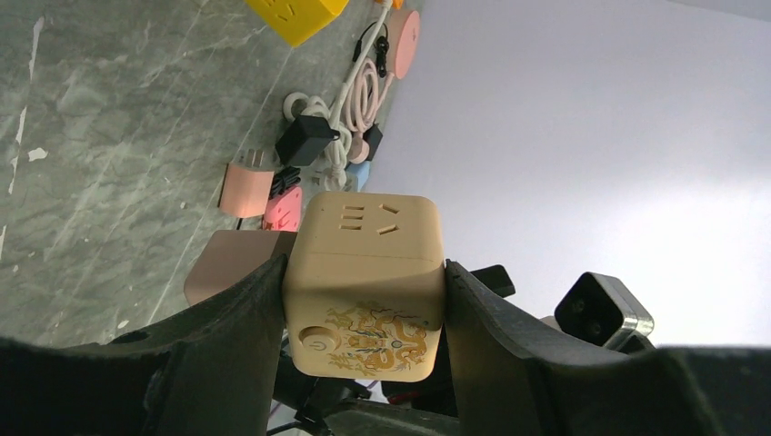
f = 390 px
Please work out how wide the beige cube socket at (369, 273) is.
~5.4 cm
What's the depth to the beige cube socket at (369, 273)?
~13.3 cm
